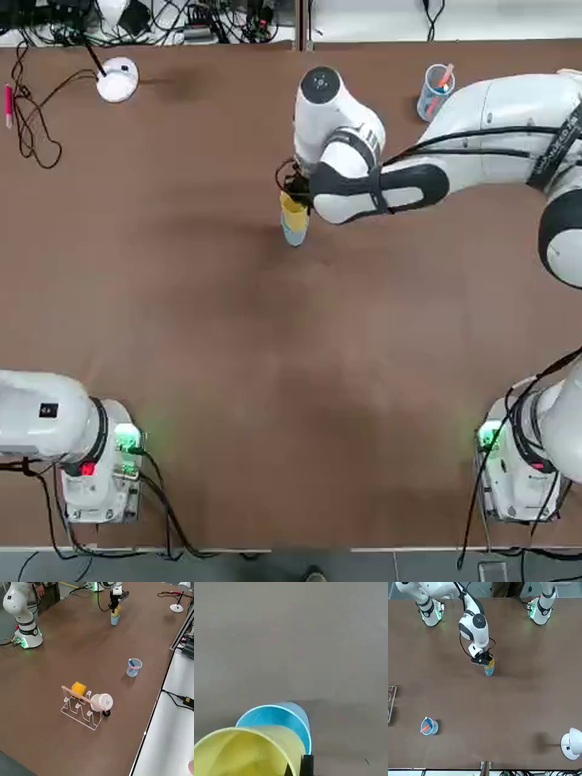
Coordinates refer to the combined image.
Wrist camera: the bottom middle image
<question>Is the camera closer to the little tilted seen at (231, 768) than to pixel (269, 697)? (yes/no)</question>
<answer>yes</answer>
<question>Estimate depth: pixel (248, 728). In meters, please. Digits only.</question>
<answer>0.136</answer>
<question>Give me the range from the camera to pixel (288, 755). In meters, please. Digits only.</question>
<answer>0.127</answer>
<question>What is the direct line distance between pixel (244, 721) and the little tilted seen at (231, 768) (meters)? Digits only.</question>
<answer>0.061</answer>
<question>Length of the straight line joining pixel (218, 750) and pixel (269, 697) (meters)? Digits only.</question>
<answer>0.128</answer>
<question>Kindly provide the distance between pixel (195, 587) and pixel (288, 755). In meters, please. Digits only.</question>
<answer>0.269</answer>
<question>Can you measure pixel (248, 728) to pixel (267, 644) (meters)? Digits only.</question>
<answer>0.167</answer>
